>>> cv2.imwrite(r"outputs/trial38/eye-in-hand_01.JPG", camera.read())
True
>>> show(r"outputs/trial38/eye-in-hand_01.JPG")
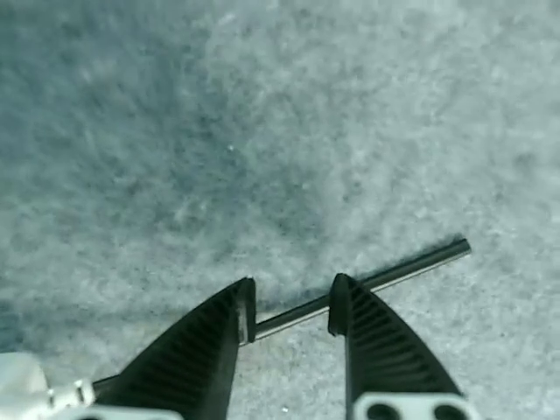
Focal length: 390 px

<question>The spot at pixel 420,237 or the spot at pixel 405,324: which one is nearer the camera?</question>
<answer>the spot at pixel 405,324</answer>
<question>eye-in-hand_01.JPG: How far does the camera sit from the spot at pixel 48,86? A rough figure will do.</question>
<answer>~112mm</answer>
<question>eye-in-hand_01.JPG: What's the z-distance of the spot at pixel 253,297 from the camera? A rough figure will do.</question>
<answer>~125mm</answer>
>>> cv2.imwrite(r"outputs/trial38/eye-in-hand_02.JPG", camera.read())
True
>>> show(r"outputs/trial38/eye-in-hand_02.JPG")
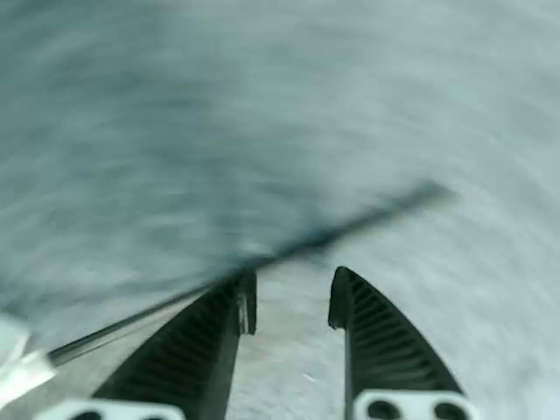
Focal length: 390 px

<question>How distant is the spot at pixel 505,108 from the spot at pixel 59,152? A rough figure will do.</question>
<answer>~130mm</answer>
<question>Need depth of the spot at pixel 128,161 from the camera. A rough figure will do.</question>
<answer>~115mm</answer>
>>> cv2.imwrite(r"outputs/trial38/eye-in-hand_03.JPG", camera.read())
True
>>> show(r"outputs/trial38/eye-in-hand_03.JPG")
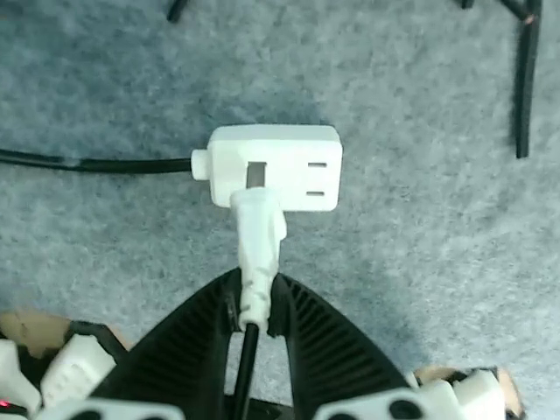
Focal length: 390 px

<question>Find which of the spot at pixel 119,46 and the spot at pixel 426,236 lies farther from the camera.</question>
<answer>the spot at pixel 426,236</answer>
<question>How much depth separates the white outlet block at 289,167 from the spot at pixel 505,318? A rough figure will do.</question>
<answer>~74mm</answer>
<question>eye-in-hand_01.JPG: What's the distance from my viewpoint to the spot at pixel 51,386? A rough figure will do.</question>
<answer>~140mm</answer>
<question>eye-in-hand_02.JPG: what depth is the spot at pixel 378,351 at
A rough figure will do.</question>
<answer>~91mm</answer>
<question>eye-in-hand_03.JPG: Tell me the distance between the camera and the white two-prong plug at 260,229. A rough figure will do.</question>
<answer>~130mm</answer>
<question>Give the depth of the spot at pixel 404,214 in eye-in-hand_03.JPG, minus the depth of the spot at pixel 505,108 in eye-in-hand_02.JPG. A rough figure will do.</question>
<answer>64mm</answer>
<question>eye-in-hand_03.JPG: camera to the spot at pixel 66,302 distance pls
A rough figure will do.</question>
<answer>~189mm</answer>
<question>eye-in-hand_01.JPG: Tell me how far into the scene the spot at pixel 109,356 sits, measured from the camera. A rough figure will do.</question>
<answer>~139mm</answer>
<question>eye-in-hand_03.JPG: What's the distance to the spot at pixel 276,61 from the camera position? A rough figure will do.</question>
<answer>~143mm</answer>
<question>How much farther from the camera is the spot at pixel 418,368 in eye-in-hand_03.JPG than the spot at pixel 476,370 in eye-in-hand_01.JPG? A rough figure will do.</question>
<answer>75mm</answer>
